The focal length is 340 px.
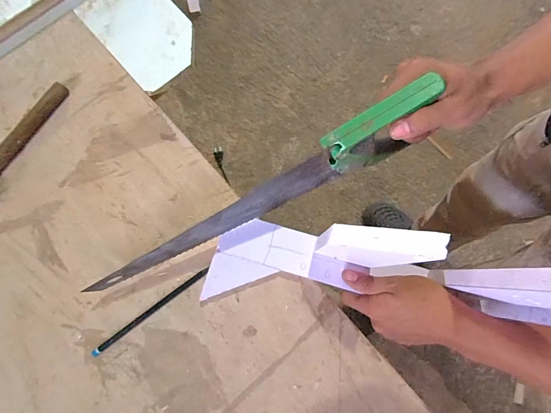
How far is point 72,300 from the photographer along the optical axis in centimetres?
41.7

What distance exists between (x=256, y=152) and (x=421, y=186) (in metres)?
0.60

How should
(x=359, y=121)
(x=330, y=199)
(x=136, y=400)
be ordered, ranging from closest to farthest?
(x=359, y=121), (x=136, y=400), (x=330, y=199)

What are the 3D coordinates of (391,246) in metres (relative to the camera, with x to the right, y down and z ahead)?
(0.090, 0.031, 0.264)

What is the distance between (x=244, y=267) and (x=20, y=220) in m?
0.29

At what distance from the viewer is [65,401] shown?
1.294 ft

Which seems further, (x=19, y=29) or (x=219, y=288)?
(x=19, y=29)

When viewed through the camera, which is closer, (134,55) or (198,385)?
(198,385)

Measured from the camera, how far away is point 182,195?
0.45 metres

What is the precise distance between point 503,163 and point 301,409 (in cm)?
53.0

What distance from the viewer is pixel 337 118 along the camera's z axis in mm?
1245

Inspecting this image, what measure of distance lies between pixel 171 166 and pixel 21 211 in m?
0.20

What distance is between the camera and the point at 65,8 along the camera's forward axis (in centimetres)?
49.3

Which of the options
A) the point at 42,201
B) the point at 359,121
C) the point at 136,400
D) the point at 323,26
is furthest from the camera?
the point at 323,26

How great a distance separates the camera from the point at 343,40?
1314 millimetres

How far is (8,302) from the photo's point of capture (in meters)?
0.42

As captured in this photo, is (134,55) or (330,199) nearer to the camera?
(134,55)

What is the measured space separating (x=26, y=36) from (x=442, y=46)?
1.36 metres

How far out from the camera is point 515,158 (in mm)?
573

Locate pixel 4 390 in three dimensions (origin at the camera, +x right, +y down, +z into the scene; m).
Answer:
(-0.313, 0.214, 0.399)

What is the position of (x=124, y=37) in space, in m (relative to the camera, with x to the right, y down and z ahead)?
(-0.215, -0.241, 0.489)

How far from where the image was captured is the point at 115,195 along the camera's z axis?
44.5 cm

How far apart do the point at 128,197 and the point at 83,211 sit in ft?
0.20
